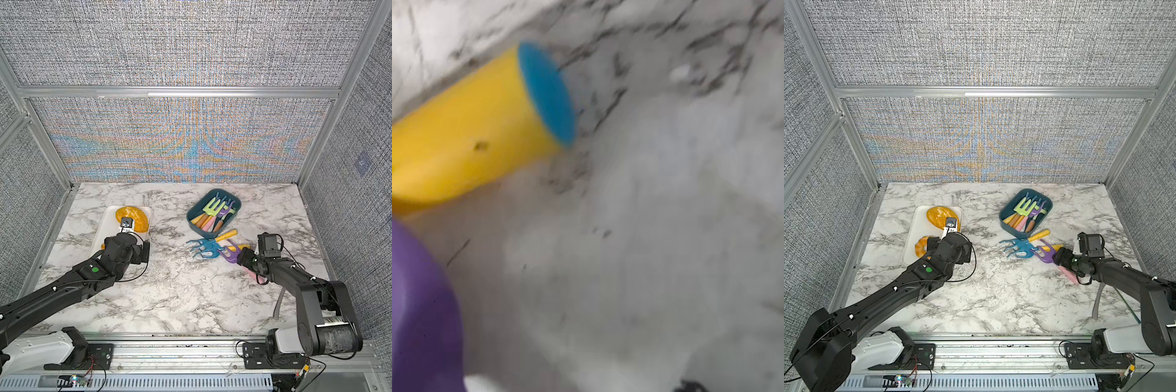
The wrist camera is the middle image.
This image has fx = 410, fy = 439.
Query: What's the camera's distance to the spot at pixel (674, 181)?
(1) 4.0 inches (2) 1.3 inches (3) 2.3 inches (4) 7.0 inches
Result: (1) 4.0 inches
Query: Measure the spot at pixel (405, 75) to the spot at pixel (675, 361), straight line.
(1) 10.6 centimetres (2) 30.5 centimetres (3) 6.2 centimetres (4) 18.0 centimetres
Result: (1) 10.6 centimetres
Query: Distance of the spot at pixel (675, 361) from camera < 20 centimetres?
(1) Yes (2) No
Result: (1) Yes
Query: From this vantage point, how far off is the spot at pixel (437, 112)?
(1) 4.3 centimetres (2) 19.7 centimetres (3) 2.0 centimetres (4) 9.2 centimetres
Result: (4) 9.2 centimetres
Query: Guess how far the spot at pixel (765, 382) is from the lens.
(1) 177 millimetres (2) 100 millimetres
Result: (2) 100 millimetres
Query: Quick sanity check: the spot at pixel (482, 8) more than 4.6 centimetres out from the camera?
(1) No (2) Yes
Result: (2) Yes
